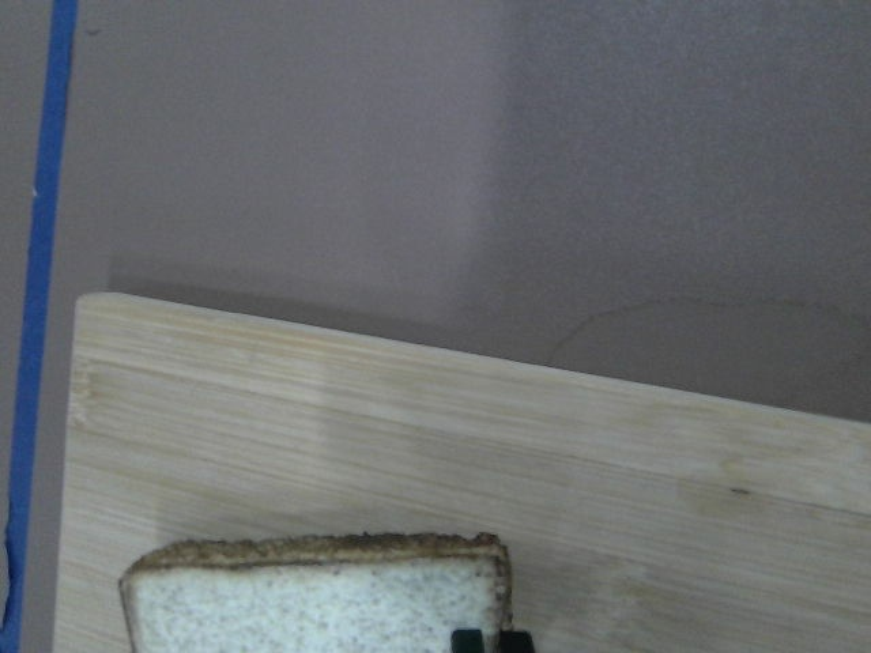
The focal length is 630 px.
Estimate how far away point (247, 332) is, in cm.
18.0
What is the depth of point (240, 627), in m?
0.156
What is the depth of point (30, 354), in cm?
21.9
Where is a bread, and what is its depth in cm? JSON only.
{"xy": [355, 592], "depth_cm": 15.3}
